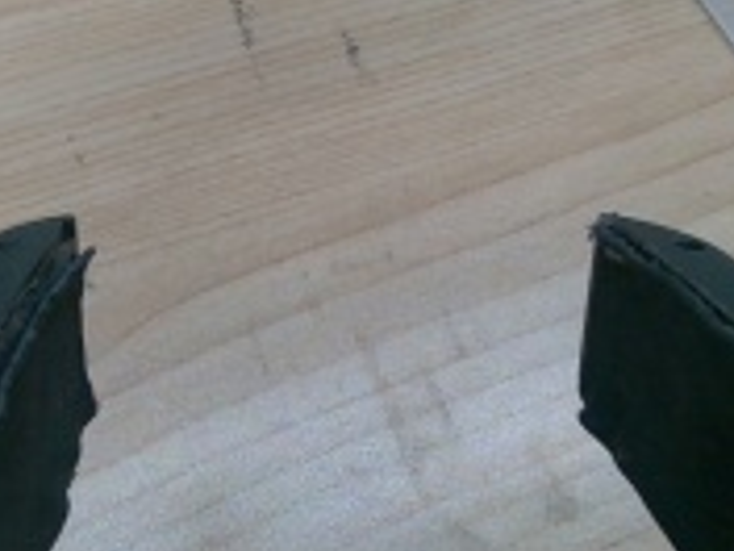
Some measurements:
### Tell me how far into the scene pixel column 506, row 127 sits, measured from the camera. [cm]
18.9 cm

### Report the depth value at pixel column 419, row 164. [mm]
185 mm

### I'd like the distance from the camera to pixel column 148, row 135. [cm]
18.5 cm

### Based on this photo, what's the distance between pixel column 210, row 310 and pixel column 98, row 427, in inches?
1.2 in

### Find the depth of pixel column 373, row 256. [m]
0.176 m

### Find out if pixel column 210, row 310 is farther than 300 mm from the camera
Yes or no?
no

